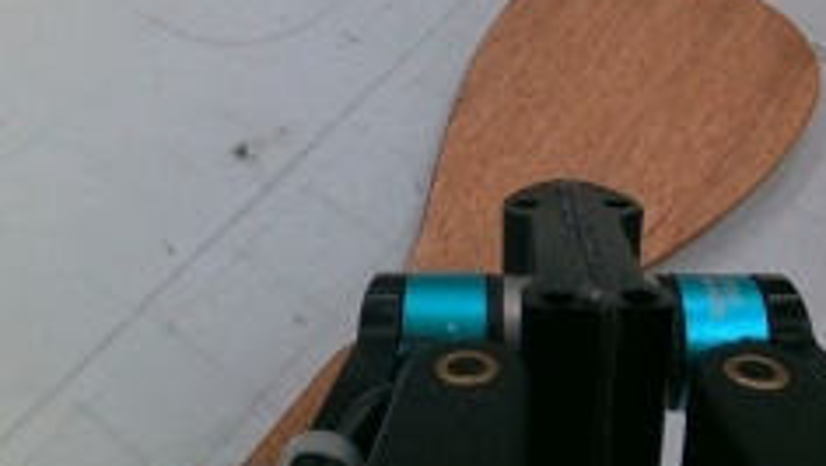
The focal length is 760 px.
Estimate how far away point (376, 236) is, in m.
0.16
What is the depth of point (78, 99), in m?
0.17
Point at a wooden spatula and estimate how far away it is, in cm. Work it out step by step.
Position in the image: (642, 92)
Endpoints: (463, 89), (752, 185)
Size in the image = sqrt((752 - 463)**2 + (185 - 89)**2) = 305 px
Actual size ~ 6.8 cm
Depth = focal length * actual size / size in the image = 760 * 6.8 / 305 = 16.9 cm
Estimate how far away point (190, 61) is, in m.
0.18
